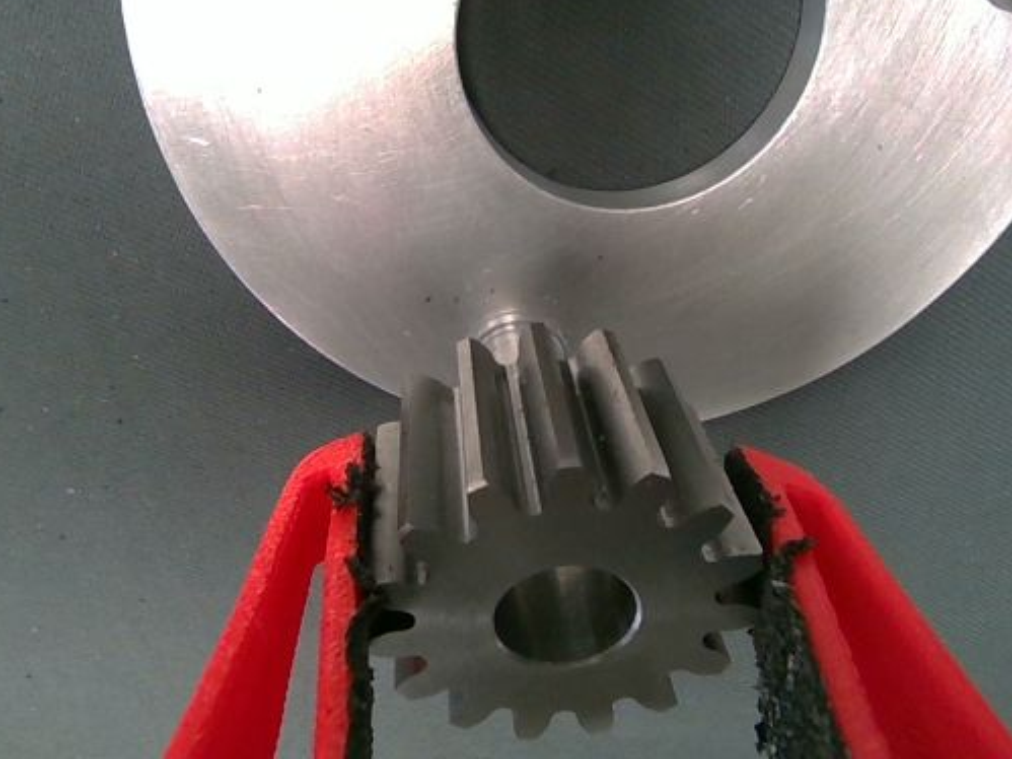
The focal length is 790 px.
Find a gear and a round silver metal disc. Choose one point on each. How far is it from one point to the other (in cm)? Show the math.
Gear: at (568, 546), depth ≈ 7.8 cm
Round silver metal disc: at (329, 151), depth ≈ 11.5 cm
Difference across the image ≈ 5.4 cm
Depth difference = 11.5 - 7.8 = 3.7 cm
Distance = √(difference across the image² + depth difference²) = √(5.4² + 3.7²) = 6.5 cm
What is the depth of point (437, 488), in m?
0.079
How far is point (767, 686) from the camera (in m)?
0.080
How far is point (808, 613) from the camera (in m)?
0.072
